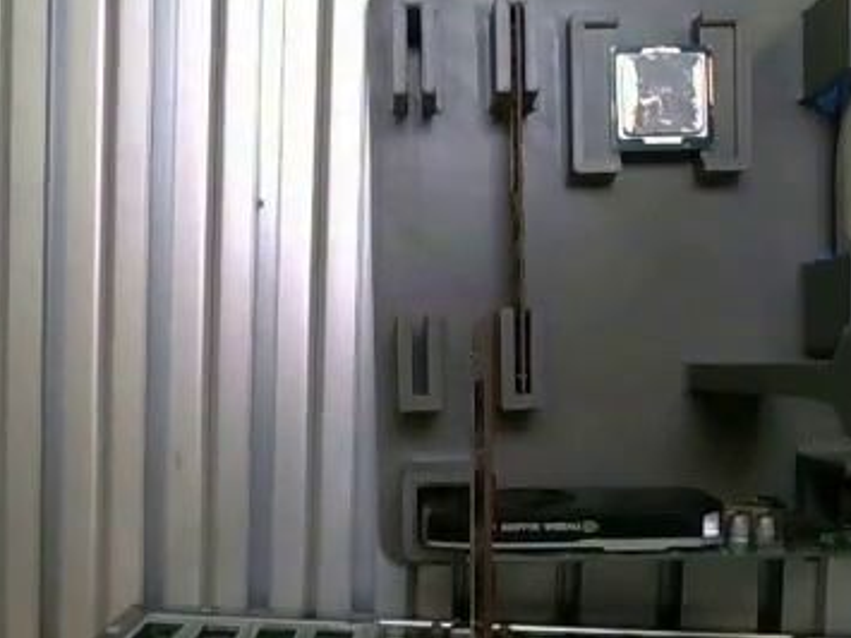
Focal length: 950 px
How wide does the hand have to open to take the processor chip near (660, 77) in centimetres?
Approx. 3.4 cm
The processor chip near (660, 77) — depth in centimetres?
Approx. 33.4 cm
